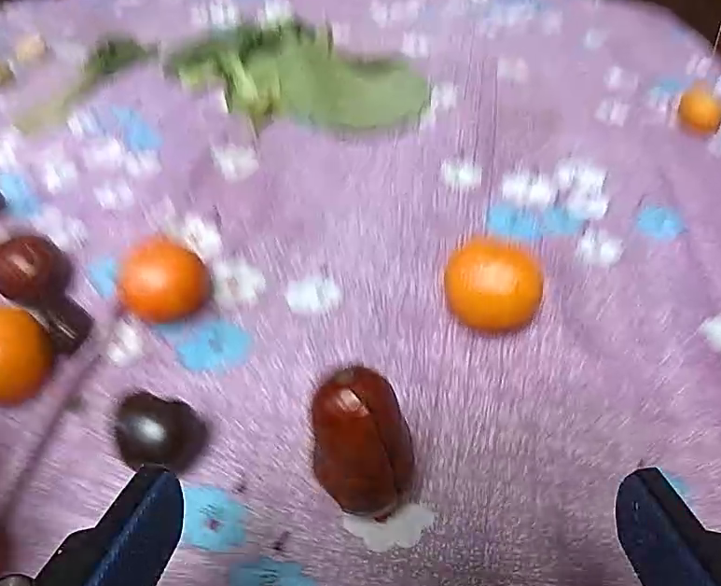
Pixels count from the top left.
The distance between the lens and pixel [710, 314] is 9 inches.
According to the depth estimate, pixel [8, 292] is 8 inches from the camera.
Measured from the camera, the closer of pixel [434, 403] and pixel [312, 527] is pixel [312, 527].
